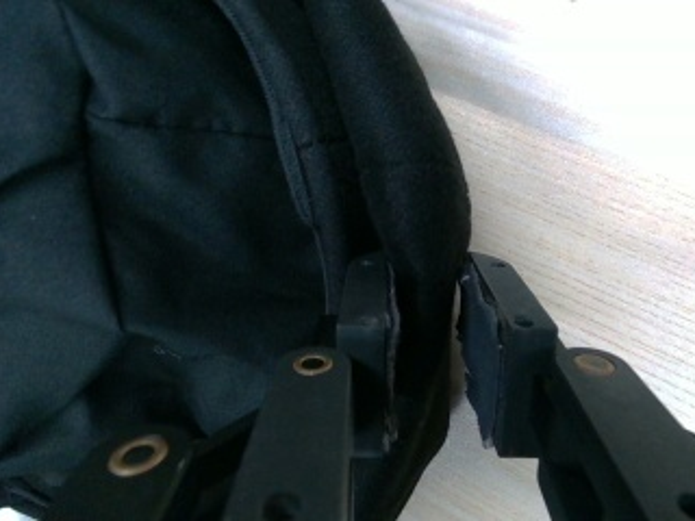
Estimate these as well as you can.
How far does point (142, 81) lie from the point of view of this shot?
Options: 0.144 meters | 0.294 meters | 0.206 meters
0.144 meters
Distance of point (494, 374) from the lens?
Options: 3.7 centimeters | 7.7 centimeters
7.7 centimeters
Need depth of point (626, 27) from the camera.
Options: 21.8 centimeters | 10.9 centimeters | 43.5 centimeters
10.9 centimeters
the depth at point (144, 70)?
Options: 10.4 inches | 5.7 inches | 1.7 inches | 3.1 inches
5.7 inches
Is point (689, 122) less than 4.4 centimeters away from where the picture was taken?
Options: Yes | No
No
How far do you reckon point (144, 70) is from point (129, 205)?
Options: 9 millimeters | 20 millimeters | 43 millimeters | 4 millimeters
43 millimeters
